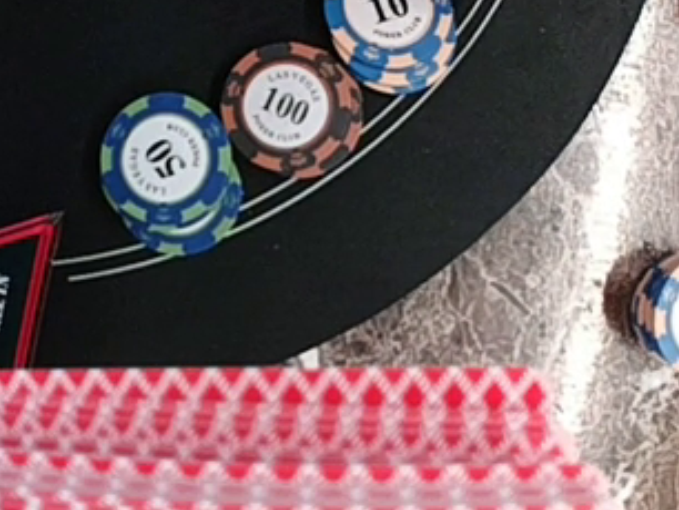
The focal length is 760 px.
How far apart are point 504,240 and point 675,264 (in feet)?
0.189

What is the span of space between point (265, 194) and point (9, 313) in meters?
0.094

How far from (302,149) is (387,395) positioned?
16.7cm

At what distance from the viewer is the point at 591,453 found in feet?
0.835

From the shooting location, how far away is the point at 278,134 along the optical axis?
22.9 cm

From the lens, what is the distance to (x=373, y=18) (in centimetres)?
22.5

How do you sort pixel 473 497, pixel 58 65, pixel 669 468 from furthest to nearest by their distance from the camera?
1. pixel 669 468
2. pixel 58 65
3. pixel 473 497

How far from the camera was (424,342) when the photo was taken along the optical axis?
24.9 cm

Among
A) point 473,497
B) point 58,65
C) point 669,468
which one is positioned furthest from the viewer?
point 669,468

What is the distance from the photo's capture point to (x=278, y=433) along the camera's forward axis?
2.62 inches

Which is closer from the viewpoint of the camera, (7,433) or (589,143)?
(7,433)

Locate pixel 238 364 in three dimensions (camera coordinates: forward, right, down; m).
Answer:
(0.244, -0.033, 0.036)

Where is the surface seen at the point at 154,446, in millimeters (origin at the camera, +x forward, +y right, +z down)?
(64, -16, 17)

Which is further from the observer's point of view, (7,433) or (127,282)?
(127,282)

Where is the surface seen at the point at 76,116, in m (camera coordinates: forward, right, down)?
(0.235, -0.085, -0.046)

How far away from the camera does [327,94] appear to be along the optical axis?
228 millimetres

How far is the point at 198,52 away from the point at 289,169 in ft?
0.162

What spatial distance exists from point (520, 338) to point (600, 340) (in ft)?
0.096

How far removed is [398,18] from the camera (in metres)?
0.226

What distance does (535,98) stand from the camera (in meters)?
0.241

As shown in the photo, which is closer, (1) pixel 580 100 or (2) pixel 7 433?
(2) pixel 7 433

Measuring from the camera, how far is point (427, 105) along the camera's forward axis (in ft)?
0.787

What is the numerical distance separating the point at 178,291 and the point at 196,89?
65mm
